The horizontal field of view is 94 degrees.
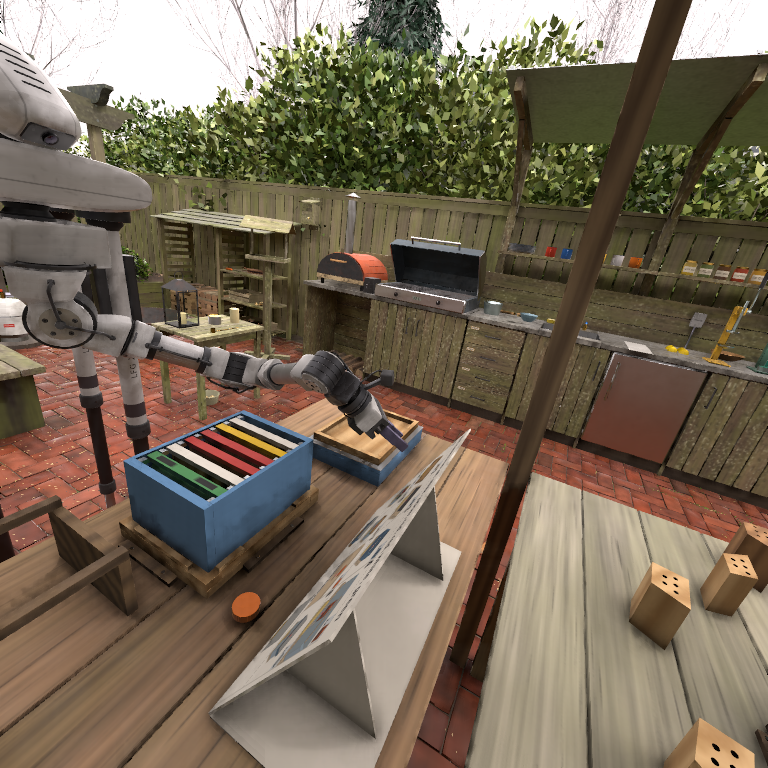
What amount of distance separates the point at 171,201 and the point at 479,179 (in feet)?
14.678

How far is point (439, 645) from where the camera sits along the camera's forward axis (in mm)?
531

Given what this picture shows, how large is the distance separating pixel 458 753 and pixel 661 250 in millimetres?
3418

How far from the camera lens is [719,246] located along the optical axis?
272.2cm

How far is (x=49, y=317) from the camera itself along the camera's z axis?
2.159ft

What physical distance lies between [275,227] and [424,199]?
59.60 inches

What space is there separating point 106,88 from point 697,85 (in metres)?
5.126

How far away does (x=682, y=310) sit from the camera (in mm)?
2839

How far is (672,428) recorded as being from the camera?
257.1 cm

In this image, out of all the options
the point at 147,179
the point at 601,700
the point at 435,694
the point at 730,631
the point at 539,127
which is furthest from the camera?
the point at 147,179

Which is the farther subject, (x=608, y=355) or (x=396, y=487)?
(x=608, y=355)

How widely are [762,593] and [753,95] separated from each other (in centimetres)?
280.3

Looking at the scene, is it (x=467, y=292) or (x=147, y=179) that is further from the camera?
(x=147, y=179)

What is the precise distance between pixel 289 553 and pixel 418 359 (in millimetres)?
2809

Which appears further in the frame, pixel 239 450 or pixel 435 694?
pixel 435 694

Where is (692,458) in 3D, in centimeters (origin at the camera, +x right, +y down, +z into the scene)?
(223.7, 54.0, 257.1)

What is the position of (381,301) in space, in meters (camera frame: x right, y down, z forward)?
(-0.024, -0.785, 3.372)

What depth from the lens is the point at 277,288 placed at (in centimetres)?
481.8

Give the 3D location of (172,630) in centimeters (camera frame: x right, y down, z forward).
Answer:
(-29.9, 34.9, 50.1)

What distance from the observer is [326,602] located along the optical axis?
15.26 inches

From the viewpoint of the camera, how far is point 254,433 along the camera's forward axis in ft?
2.384

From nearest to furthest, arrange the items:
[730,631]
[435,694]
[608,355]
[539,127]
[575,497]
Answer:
1. [730,631]
2. [575,497]
3. [435,694]
4. [608,355]
5. [539,127]

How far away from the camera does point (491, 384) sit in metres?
3.101
